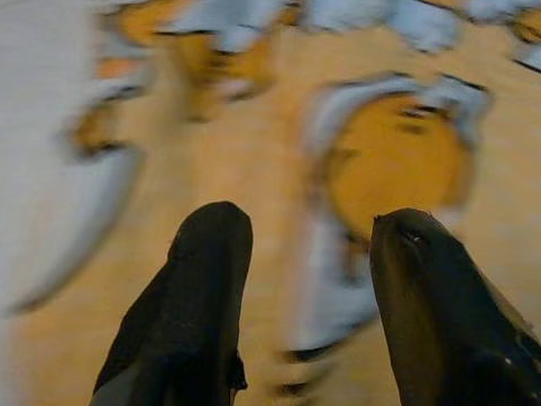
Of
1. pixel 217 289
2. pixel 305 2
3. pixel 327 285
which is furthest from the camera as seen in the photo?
pixel 305 2

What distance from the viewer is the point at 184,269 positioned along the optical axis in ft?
0.244

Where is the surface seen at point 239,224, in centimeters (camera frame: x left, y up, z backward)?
(0.6, -0.4, -9.3)

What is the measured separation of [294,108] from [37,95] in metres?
0.238

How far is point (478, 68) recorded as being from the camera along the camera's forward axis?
0.374 m

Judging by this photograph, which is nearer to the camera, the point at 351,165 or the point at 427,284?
the point at 427,284

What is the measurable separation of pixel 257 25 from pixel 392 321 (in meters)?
0.426

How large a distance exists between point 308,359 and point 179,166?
6.42 inches

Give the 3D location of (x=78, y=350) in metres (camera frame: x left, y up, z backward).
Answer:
(0.106, -0.081, -0.255)

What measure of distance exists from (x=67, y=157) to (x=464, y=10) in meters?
0.395

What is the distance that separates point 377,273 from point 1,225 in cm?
28.5

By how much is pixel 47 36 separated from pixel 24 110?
15.9cm

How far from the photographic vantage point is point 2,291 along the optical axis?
274 millimetres

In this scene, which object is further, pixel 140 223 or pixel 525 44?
pixel 525 44

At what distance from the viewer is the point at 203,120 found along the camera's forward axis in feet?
1.188

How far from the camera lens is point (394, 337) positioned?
0.086 metres

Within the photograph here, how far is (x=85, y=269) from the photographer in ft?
0.919

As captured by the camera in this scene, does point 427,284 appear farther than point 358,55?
No

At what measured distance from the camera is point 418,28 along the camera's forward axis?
0.434 meters

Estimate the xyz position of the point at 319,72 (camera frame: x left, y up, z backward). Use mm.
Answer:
(-42, 110, -387)

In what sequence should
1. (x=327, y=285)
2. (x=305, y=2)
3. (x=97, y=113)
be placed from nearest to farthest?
(x=327, y=285)
(x=97, y=113)
(x=305, y=2)

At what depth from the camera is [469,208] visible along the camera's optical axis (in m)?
0.287

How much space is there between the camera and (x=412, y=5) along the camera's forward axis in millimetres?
470
